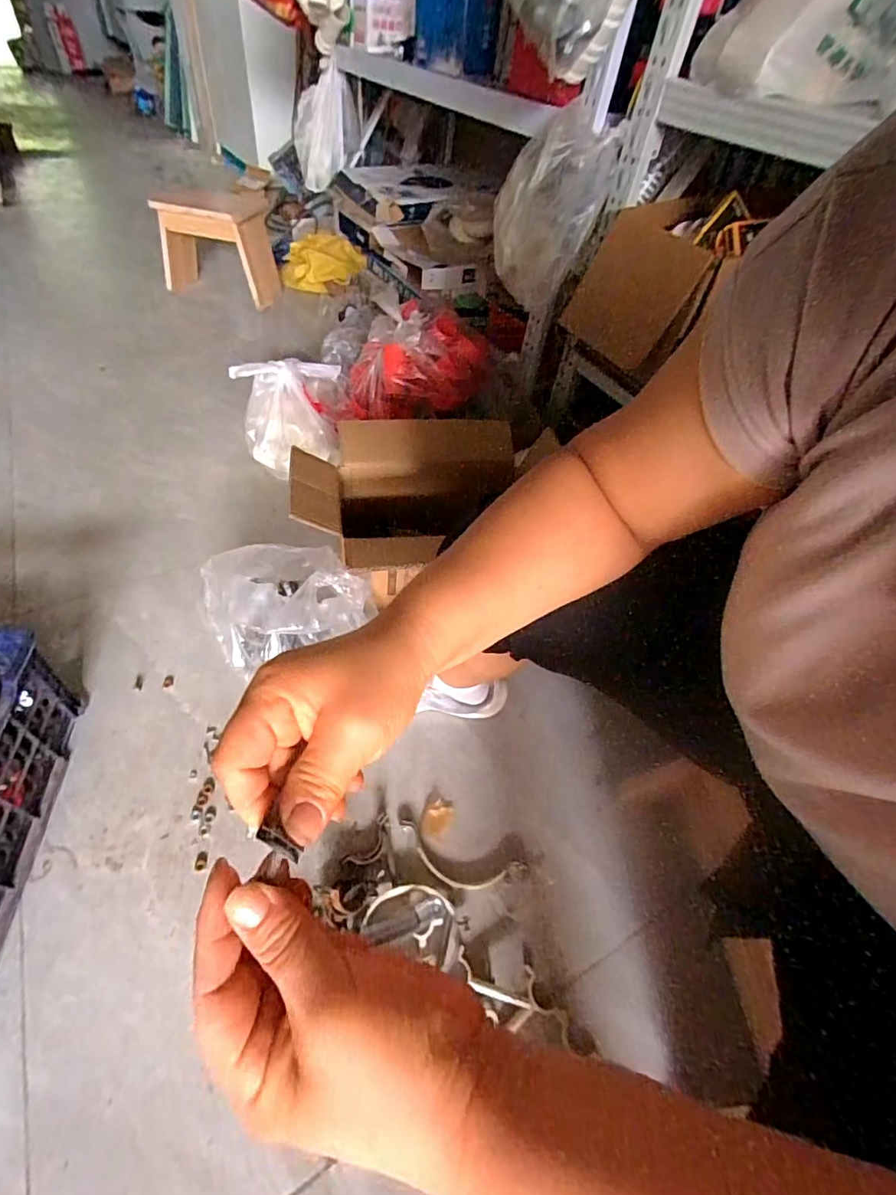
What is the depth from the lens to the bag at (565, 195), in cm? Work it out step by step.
Opposite edges: (616, 128), (524, 312)
True size parallel to the image plane ≈ 37.6 cm
Size in the image = √((616 − 524)² + (312 − 128)²) = 206 px
Focal length ≈ 510 px
Distance from the camera = focal length × true size / size in the image = 510 × 37.6 / 206 = 93.1 cm
